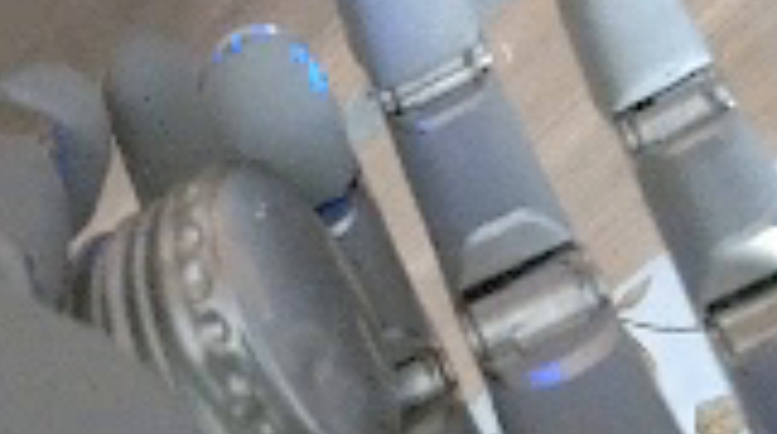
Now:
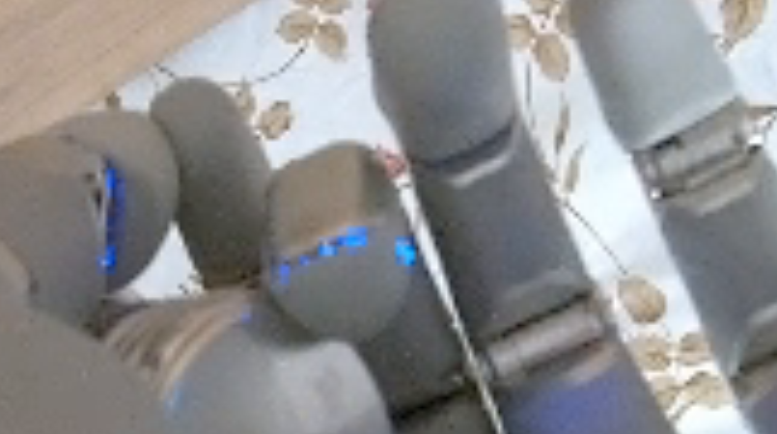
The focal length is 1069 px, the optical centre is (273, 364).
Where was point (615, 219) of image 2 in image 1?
out of view
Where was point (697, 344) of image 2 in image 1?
out of view
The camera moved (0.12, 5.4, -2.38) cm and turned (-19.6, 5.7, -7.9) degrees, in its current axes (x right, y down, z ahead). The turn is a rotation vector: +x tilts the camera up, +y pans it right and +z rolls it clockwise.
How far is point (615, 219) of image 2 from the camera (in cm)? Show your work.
In image 1: out of view, so can't triangulate
Estimated depth ≈ 48.1 cm
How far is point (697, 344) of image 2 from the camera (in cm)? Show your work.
In image 1: out of view, so can't triangulate
Estimated depth ≈ 46.9 cm
